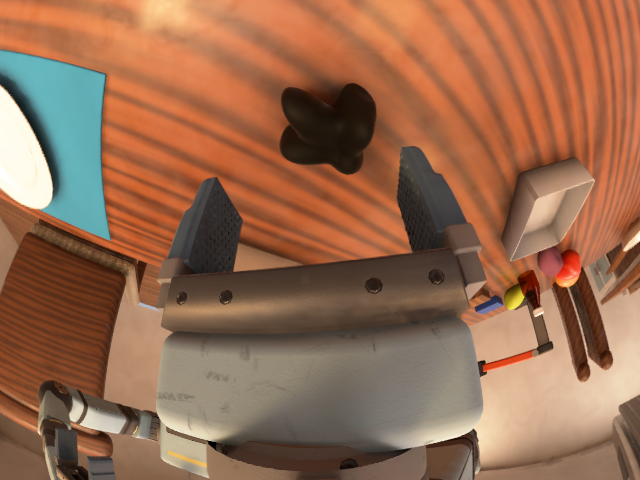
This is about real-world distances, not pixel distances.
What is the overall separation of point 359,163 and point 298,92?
8.1cm

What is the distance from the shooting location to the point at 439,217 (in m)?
0.080

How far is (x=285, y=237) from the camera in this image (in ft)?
1.145

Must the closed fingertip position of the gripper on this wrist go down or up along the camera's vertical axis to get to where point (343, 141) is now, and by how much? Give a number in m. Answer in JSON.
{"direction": "up", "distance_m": 0.044}

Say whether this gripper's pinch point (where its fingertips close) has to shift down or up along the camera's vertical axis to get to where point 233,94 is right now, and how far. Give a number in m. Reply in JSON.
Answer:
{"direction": "up", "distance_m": 0.096}

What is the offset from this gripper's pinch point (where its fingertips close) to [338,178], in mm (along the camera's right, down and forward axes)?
(25, -39, 134)

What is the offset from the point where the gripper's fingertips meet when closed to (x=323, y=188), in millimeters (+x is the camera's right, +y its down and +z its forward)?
(9, -30, 145)

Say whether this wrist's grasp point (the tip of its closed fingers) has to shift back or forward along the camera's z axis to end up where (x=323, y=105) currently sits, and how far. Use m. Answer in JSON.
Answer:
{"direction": "forward", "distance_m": 0.024}

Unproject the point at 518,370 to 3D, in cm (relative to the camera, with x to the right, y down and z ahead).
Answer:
(305.4, 200.8, 248.2)

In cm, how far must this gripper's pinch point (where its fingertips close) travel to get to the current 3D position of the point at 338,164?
7.6

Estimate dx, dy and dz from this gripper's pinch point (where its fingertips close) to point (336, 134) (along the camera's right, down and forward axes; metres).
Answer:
(0.017, -0.047, 0.036)

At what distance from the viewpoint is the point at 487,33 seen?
0.117m

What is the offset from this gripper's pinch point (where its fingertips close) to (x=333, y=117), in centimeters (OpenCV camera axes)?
(1.4, -5.7, 2.8)

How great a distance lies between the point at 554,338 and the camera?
7.163ft

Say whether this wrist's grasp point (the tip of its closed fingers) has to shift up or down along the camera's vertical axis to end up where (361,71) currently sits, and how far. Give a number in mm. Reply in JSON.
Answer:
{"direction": "up", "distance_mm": 108}

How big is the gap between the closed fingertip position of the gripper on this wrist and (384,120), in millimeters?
128

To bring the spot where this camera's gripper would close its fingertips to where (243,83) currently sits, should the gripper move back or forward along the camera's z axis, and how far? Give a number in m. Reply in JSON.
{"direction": "forward", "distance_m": 0.039}

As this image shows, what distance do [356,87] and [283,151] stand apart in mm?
79

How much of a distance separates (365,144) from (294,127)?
0.051 metres

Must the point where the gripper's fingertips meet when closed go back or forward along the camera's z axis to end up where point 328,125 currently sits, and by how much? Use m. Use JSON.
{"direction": "forward", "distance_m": 0.027}
